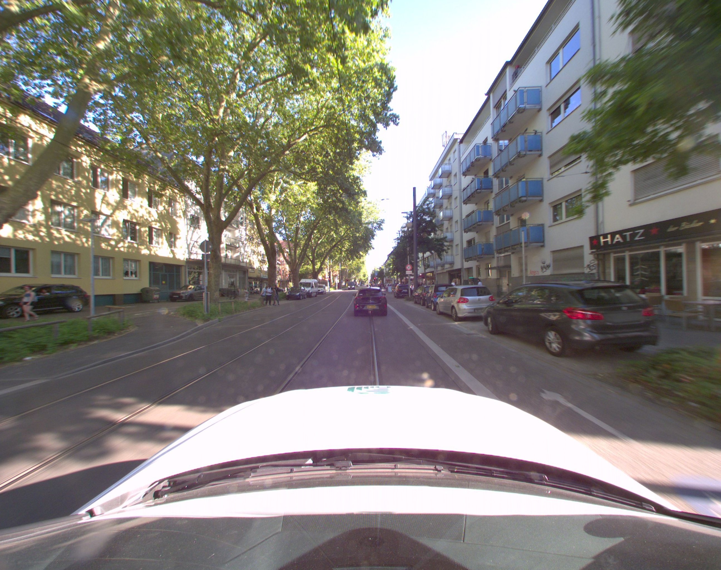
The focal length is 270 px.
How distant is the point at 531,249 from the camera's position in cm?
1759

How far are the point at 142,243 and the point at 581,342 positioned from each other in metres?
32.5

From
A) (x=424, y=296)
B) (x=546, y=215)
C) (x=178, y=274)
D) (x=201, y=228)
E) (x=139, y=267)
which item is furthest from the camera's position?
(x=201, y=228)

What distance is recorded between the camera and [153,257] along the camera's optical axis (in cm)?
2664

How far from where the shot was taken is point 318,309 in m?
17.6

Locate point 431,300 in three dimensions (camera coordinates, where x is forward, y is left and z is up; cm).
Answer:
(1626, -400, -102)

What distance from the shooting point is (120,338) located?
858cm

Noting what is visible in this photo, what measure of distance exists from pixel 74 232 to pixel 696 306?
1334 inches

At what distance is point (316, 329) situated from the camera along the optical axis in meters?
9.30

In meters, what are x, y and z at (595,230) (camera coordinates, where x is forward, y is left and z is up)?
(12.65, -10.76, 2.45)

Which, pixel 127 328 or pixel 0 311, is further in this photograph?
pixel 127 328

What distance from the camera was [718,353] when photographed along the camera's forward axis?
12.4 ft

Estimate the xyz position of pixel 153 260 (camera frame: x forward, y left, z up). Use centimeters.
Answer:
(2661, 2093, 219)

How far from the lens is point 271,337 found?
833cm

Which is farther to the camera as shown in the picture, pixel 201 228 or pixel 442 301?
pixel 201 228

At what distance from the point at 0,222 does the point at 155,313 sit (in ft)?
32.2

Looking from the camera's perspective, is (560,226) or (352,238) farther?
(352,238)

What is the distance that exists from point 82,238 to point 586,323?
29591 mm

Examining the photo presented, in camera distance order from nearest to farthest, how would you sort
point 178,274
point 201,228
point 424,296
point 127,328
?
point 127,328
point 424,296
point 178,274
point 201,228

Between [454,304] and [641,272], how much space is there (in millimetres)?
8315

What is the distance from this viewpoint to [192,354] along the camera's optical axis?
6.25 metres

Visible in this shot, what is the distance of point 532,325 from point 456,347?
1867 mm

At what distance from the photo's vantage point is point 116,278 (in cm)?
2269
